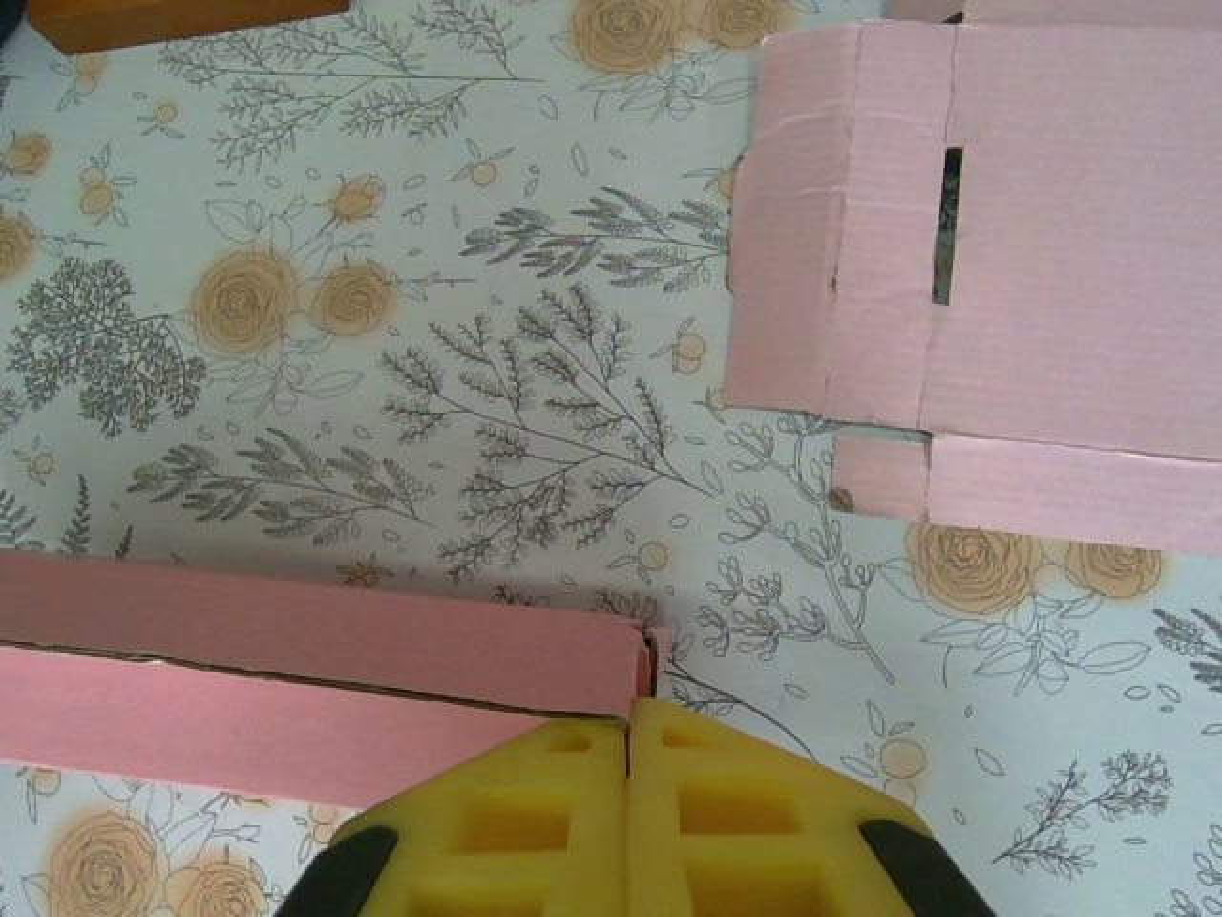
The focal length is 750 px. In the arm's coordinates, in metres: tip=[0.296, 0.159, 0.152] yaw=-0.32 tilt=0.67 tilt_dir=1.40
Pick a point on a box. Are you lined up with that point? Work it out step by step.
Box: pixel (1024, 148)
Where the gripper would land, going straight down: (674, 674)
Offset right in the picture: about 0.114 m
Offset up in the picture: about 0.157 m
Picture right, in the arm's axes = (cos(yaw), sin(yaw)) = (cos(-0.32), sin(-0.32)) = (0.949, -0.315)
Picture up, in the arm's axes = (-sin(yaw), cos(yaw)) = (0.315, 0.949)
Move = offset right * picture right + offset up * picture up = 0.114 * (0.949, -0.315) + 0.157 * (0.315, 0.949) = (0.158, 0.113) m
Goal = tip + move = (0.296, 0.159) + (0.158, 0.113) = (0.454, 0.272) m
Distance to move = sqrt(0.158^2 + 0.113^2) = 0.194 m
Lined up (within 0.02 m)? 0.194 >= 0.02, so no
